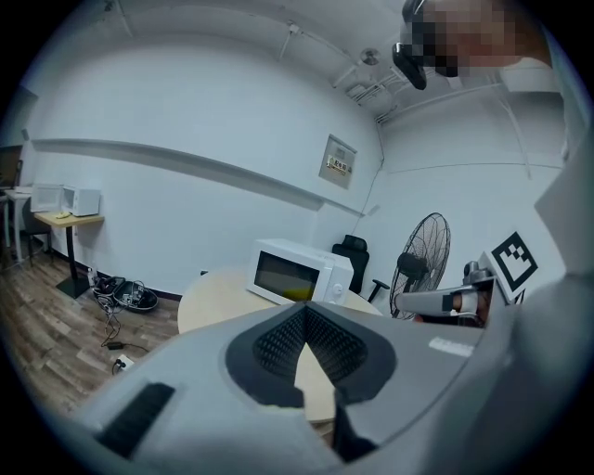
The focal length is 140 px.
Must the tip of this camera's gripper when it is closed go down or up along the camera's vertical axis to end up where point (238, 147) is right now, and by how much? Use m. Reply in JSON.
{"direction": "up", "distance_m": 0.851}

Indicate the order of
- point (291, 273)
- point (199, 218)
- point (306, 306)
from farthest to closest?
1. point (199, 218)
2. point (291, 273)
3. point (306, 306)

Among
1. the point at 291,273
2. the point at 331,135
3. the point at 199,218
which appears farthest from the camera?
the point at 331,135

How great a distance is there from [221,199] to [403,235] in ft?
6.50

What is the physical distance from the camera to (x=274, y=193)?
1.43 m

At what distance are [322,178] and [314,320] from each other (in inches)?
61.39

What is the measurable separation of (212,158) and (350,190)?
1.54 m

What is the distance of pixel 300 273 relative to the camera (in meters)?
0.56

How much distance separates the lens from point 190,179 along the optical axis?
1.08 meters

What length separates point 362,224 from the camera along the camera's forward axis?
180.0 centimetres

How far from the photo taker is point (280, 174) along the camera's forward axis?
1.28 metres

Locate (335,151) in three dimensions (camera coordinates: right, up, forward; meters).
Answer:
(0.437, 1.012, 1.513)

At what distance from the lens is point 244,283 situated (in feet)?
2.29

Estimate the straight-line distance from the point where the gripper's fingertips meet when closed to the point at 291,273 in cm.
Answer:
47.0

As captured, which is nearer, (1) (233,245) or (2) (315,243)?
(1) (233,245)

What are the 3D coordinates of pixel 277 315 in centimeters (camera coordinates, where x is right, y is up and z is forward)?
(-1.5, -5.6, 8.8)

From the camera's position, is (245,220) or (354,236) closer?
(245,220)

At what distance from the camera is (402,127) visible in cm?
147.1

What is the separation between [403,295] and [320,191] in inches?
56.73

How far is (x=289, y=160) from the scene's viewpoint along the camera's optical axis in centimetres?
128.6

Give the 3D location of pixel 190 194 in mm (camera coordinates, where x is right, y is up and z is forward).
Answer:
(-1026, 389, 1101)

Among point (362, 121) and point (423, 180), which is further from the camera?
point (362, 121)

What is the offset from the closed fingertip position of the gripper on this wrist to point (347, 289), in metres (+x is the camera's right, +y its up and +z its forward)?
(0.175, -0.154, 0.385)

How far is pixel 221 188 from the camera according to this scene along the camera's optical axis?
1.21m

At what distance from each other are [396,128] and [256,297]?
271.9 centimetres

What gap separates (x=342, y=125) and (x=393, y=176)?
0.94 meters

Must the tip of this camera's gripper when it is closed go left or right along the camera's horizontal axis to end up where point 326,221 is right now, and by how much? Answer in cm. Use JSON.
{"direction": "right", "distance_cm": 31.4}
